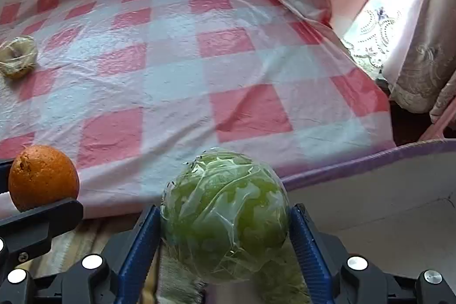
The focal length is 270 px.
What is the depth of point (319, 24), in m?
0.27
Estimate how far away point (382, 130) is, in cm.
19.1
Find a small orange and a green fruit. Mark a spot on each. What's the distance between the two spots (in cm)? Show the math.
Small orange: pixel (41, 176), depth ≈ 9.8 cm
Green fruit: pixel (224, 209), depth ≈ 9.4 cm
Gap in the image plane ≈ 8.0 cm
Depth gap = 9.8 - 9.4 = 0.4 cm
Distance = √(gap in the image plane² + depth gap²) = √(8.0² + 0.4²) = 8.0 cm
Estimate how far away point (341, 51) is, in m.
0.25
